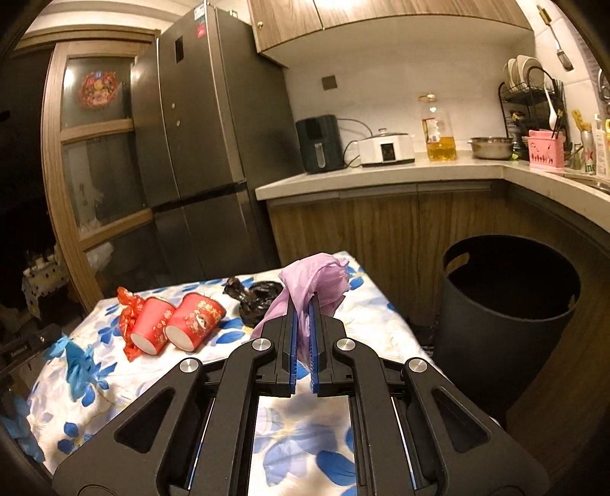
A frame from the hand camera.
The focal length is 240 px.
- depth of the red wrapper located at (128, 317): 31cm
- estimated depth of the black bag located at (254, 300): 33cm
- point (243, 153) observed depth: 89cm
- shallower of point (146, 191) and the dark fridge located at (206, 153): the dark fridge located at (206, 153)
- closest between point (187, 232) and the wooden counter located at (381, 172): the wooden counter located at (381, 172)
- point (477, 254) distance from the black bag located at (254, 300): 37cm
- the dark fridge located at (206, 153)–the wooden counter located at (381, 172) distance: 68cm
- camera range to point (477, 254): 31cm
